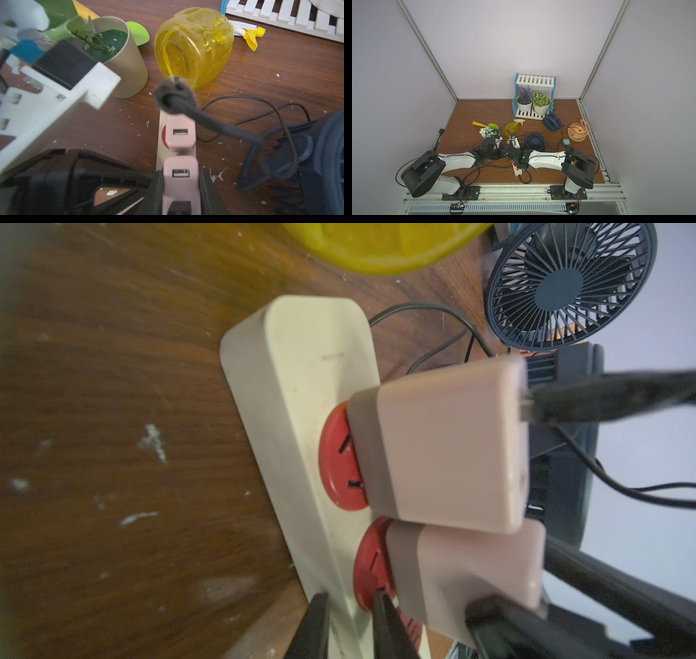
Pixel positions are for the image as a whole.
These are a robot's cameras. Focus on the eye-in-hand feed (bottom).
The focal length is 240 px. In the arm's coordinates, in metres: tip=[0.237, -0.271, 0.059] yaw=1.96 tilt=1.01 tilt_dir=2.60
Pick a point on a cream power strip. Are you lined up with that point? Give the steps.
Cream power strip: pixel (301, 374)
Where the gripper would land, going straight down: (348, 597)
Offset right in the image ≈ -0.028 m
Offset up in the image ≈ 0.073 m
Image right, in the arm's axes = (cos(yaw), sin(yaw)) = (cos(1.96), sin(1.96)) = (-0.379, 0.925)
Image up, in the arm's axes = (-sin(yaw), cos(yaw)) = (-0.925, -0.379)
Move = offset right × image right + offset up × image up = -0.028 × (-0.379, 0.925) + 0.073 × (-0.925, -0.379) = (-0.057, -0.054) m
Goal = tip + move = (0.237, -0.271) + (-0.057, -0.054) = (0.180, -0.325) m
Length of the move = √((-0.057)² + (-0.054)²) = 0.079 m
Lined up (within 0.02 m)? 0.079 ≥ 0.02, so no
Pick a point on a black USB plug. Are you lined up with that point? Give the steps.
Black USB plug: pixel (587, 400)
Where the gripper would land, going straight down: (348, 597)
Offset right in the image ≈ -0.001 m
Offset up in the image ≈ 0.061 m
Image right, in the arm's axes = (cos(yaw), sin(yaw)) = (cos(1.96), sin(1.96)) = (-0.379, 0.925)
Image up, in the arm's axes = (-sin(yaw), cos(yaw)) = (-0.925, -0.379)
Move = offset right × image right + offset up × image up = -0.001 × (-0.379, 0.925) + 0.061 × (-0.925, -0.379) = (-0.056, -0.024) m
Goal = tip + move = (0.237, -0.271) + (-0.056, -0.024) = (0.181, -0.295) m
Length of the move = √((-0.056)² + (-0.024)²) = 0.061 m
Lined up (within 0.02 m)? 0.061 ≥ 0.02, so no
